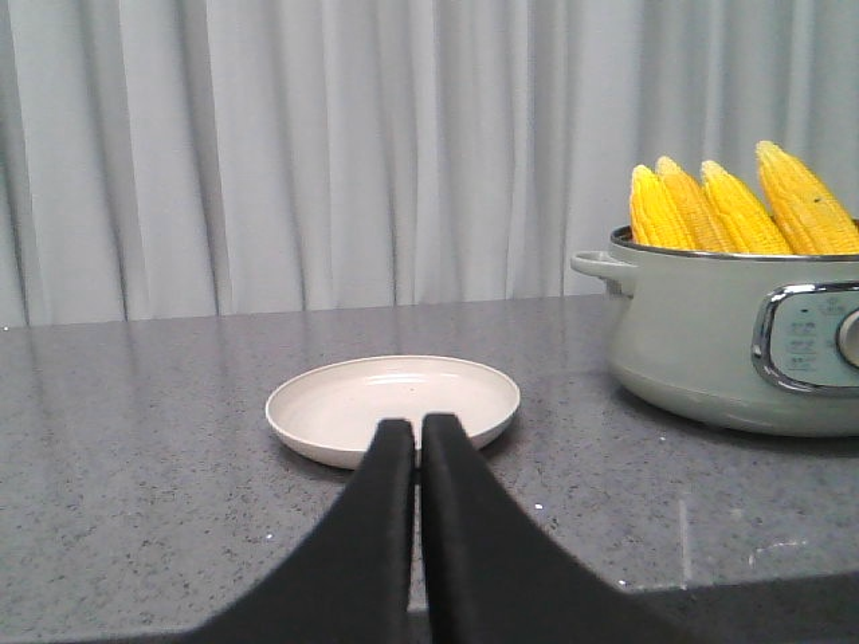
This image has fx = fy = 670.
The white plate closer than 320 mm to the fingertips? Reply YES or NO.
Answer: NO
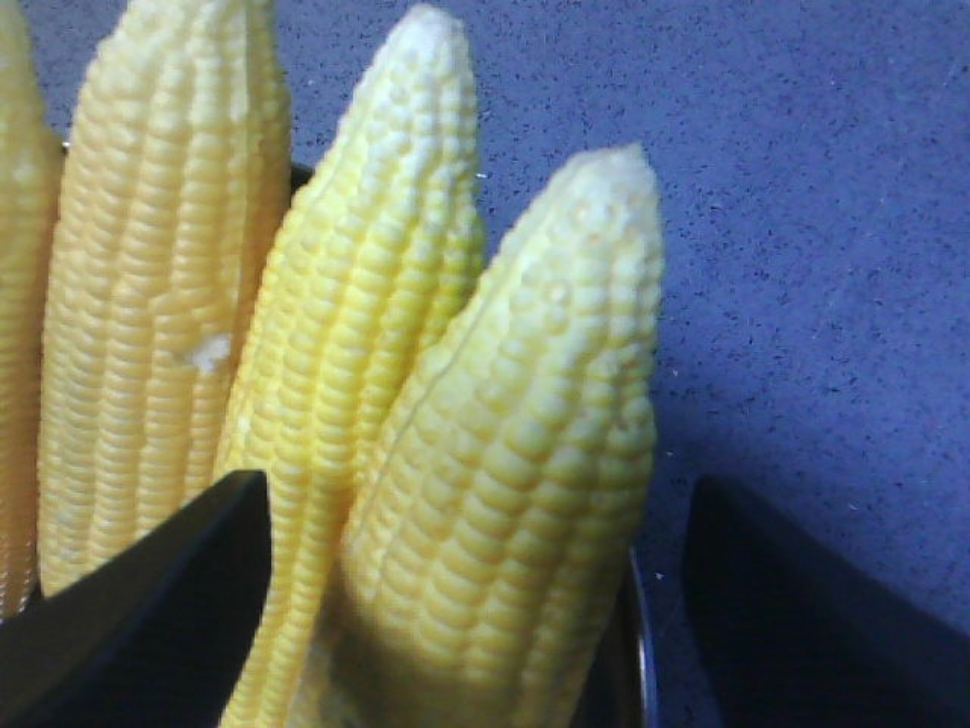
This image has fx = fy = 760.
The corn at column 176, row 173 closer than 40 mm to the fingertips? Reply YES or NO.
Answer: NO
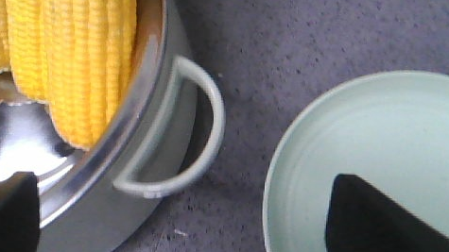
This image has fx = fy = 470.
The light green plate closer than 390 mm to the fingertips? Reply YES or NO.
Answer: YES
